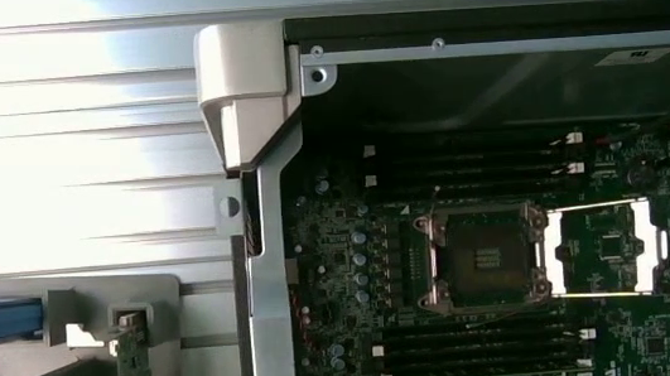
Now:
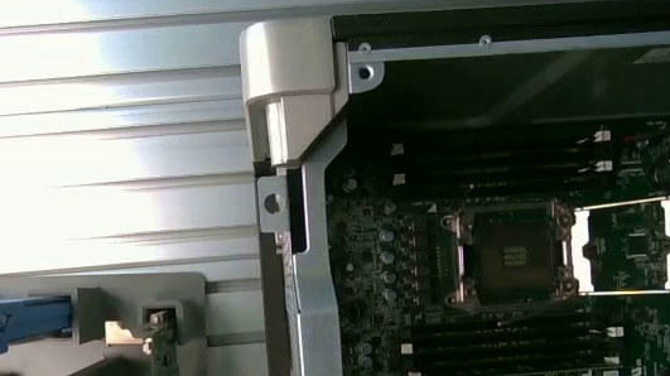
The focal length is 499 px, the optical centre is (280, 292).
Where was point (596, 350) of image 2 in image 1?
[570, 352]
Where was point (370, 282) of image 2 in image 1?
[343, 283]
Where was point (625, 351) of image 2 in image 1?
[597, 353]
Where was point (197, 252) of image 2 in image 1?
[171, 254]
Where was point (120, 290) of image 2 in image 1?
[94, 292]
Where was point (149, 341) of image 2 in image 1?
[115, 343]
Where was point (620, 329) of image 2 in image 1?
[592, 331]
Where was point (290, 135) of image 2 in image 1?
[243, 138]
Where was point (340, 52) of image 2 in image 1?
[292, 55]
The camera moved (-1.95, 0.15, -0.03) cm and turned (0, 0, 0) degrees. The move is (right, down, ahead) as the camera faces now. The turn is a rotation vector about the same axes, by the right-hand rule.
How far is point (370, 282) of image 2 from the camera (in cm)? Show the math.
In image 1: (343, 283)
Lens distortion: small
Corrected for the turn = (343, 283) rotated by (0, 0, 0) degrees = (343, 283)
Disparity in x = 343 - 370 = -27 px
Pixels from centre = 343 - 280 = 63 px
Depth = (focal length * move right - pixels from centre * move ahead) / disparity = (499 * (-1.95) - 63 * (-0.03)) / (-27) = (-973.05 - (-1.89)) / (-27) = -971.16 / (-27) = 36.0 cm
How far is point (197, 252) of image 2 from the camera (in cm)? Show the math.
In image 1: (171, 254)
Lens distortion: small
Corrected for the turn = (171, 254) rotated by (0, 0, 0) degrees = (171, 254)
Disparity in x = 171 - 197 = -26 px
Pixels from centre = 171 - 280 = -109 px
Depth = (focal length * move right - pixels from centre * move ahead) / disparity = (499 * (-1.95) - (-109) * (-0.03)) / (-26) = (-973.05 - 3.27) / (-26) = -976.32 / (-26) = 37.6 cm
